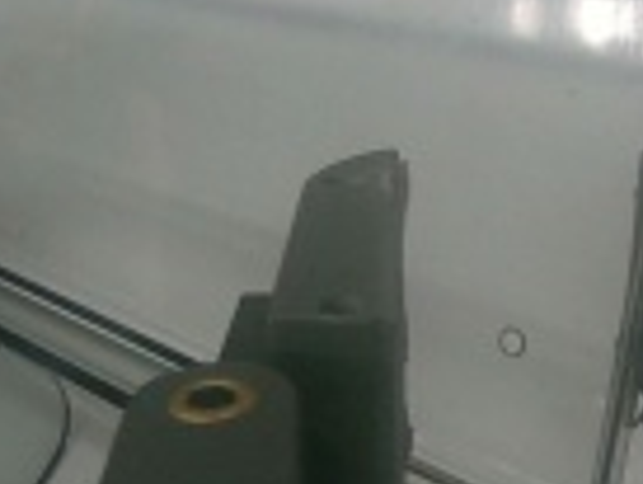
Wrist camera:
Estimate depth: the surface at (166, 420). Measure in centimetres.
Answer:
7 centimeters
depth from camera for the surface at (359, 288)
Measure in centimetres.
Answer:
8 centimeters
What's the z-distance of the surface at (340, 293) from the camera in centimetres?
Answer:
8 centimeters
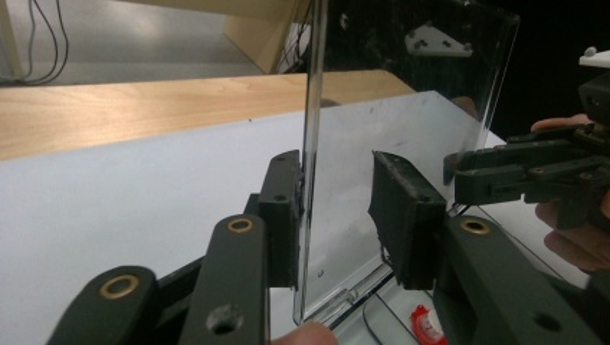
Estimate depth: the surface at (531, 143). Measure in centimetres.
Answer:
23 centimeters
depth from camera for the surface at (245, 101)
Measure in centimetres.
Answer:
35 centimeters
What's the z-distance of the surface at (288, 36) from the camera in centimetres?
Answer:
178 centimeters
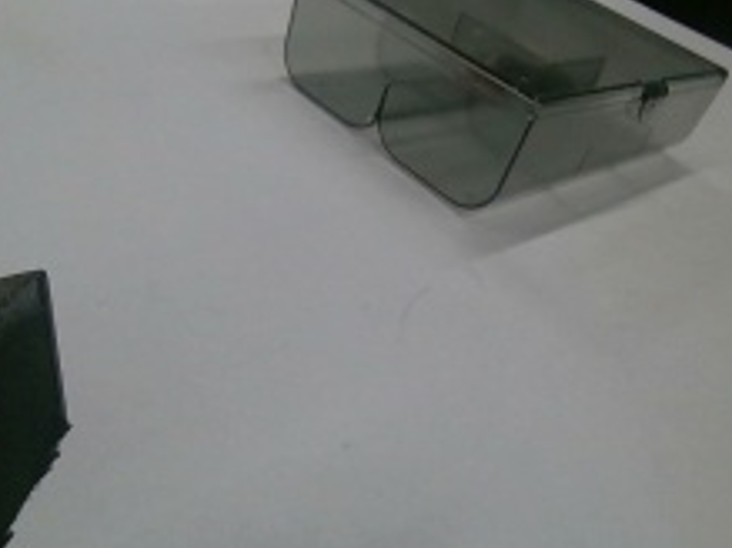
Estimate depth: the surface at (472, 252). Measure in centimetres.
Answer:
25 centimeters
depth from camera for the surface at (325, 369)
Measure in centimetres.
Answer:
19 centimeters
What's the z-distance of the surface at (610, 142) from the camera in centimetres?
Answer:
31 centimeters
